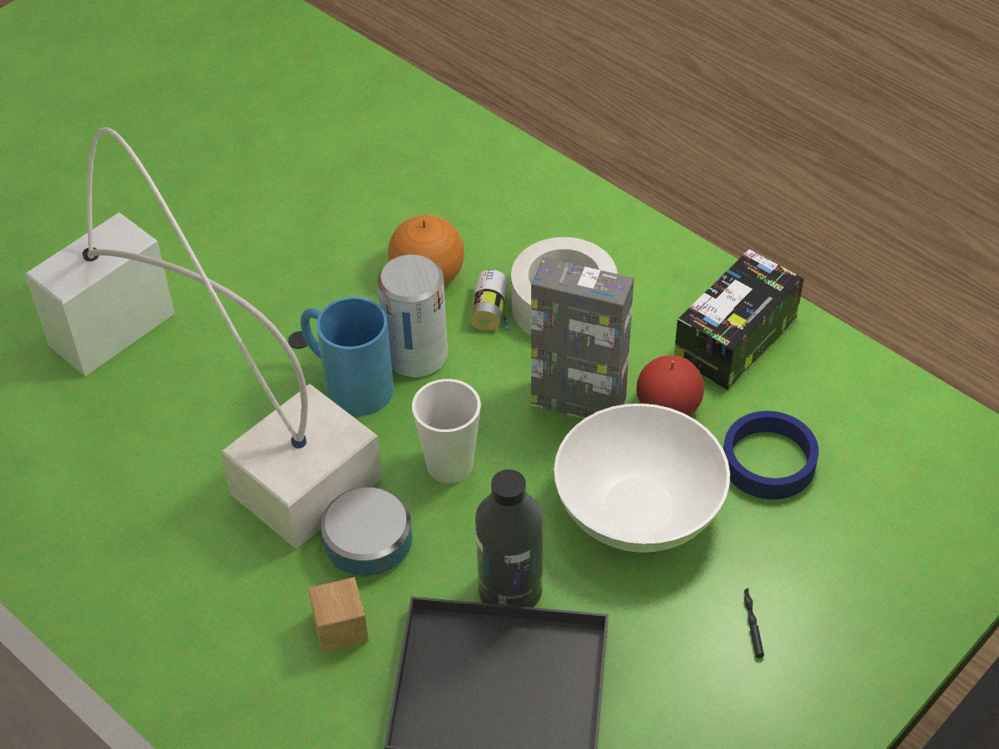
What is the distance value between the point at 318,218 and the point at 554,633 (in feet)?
1.990

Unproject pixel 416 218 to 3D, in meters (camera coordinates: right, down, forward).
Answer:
(-0.089, -0.167, 1.782)

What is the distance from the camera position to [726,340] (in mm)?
1675

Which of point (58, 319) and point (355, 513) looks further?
point (58, 319)

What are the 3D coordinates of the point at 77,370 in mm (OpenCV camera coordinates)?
(-442, -4, 1746)

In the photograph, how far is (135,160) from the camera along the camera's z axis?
59.24 inches

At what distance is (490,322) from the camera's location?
176.0 centimetres

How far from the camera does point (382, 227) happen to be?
6.159ft

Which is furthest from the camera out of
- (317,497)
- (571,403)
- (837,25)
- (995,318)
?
(837,25)

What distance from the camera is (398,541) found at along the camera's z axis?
1.558 meters

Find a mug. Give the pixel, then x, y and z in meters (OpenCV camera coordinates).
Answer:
[353, 367], at (-0.144, -0.007, 1.642)

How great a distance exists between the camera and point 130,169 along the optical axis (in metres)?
1.946

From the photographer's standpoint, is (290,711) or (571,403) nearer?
(290,711)

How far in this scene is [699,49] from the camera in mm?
3119

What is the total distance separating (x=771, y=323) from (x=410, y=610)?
49.0cm

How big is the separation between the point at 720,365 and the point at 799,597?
0.872 feet

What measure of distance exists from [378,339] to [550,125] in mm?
1434

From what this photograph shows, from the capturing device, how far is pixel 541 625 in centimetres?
153.2
